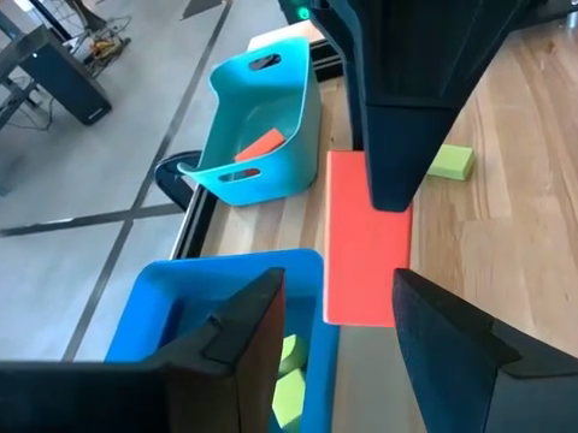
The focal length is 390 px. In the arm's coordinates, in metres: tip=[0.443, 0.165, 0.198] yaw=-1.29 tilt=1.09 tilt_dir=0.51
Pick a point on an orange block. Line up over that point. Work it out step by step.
Orange block: pixel (367, 232)
Going straight down, the gripper lands at: (453, 431)
Gap right in the image ≈ 0.005 m, after correcting for the viewing angle (in raw pixels, the point is left of the landing spot)
Gap up in the image ≈ 0.027 m
Image right, in the arm's axes = (cos(yaw), sin(yaw)) = (cos(-1.29), sin(-1.29)) = (0.277, -0.961)
Image up, in the arm's axes = (-sin(yaw), cos(yaw)) = (0.961, 0.277)
Move = gap right * image right + gap up * image up = 0.005 * (0.277, -0.961) + 0.027 * (0.961, 0.277) = (0.027, 0.003) m
Goal = tip + move = (0.443, 0.165) + (0.027, 0.003) = (0.470, 0.168) m
Distance to move = sqrt(0.027^2 + 0.003^2) = 0.027 m
Lined up before the move (within 0.02 m)? 0.027 >= 0.02, so no
